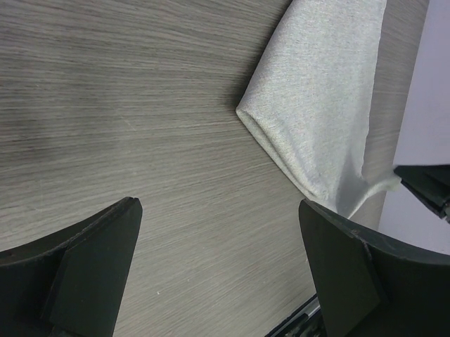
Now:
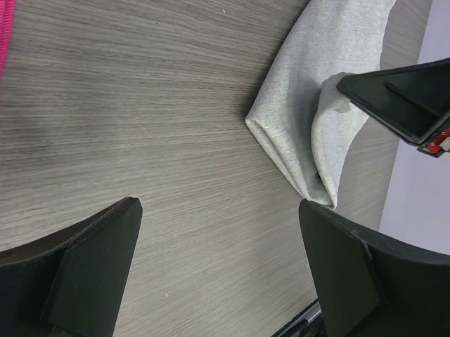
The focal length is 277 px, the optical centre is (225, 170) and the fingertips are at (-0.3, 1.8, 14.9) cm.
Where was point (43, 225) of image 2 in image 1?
[21, 224]
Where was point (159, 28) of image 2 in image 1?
[139, 13]
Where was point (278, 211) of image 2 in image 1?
[274, 205]
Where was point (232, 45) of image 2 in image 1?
[220, 32]
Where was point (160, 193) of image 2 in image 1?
[147, 188]
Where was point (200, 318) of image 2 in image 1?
[194, 315]
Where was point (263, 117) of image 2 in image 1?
[254, 108]
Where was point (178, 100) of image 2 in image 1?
[163, 91]
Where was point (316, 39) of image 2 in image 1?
[310, 26]
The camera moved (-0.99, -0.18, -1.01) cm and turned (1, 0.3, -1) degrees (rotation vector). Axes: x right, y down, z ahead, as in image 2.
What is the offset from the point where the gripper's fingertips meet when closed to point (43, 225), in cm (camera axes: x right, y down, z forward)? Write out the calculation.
Same point in image 1: (21, 224)
Lens distortion: small
Without the rotation = (21, 224) rotated by (-1, -0.3, 1) degrees = (17, 226)
Shift in x = 17 - 43 = -26 px
Pixels from centre = 17 - 225 = -208 px
Depth = (focal length * move right - pixels from centre * move ahead) / shift = (277 * (-0.99) - (-208) * (-1.01)) / (-26) = (-274.23 - 210.08) / (-26) = -484.31 / (-26) = 18.6 cm
Right of the camera: about -12.4 cm
Down from the camera: about 3.8 cm
Offset = (right, down, depth) - fingertips = (-12.4, 3.8, 18.6) - (-0.3, 1.8, 14.9) = (-12.1, 2.0, 3.7) cm
Between the fingers? no
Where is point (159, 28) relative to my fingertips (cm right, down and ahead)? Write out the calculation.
Same point in image 1: (139, 13)
Lens distortion: small
Without the rotation = (139, 13) rotated by (-1, -0.3, 1) degrees = (141, 18)
Shift in x = 141 - 159 = -18 px
Pixels from centre = 141 - 225 = -84 px
Depth = (focal length * move right - pixels from centre * move ahead) / shift = (277 * (-0.99) - (-84) * (-1.01)) / (-18) = (-274.23 - 84.84) / (-18) = -359.07 / (-18) = 19.9 cm
Right of the camera = (x - centre x) * depth / focal length = (159 - 225) * 19.9 / 277 = -4.7 cm
Down from the camera = (y - centre y) * depth / focal length = (28 - 170) * 19.9 / 277 = -10.2 cm
Offset = (right, down, depth) - fingertips = (-4.7, -10.2, 19.9) - (-0.3, 1.8, 14.9) = (-4.4, -12.0, 5.0) cm
Between the fingers? no
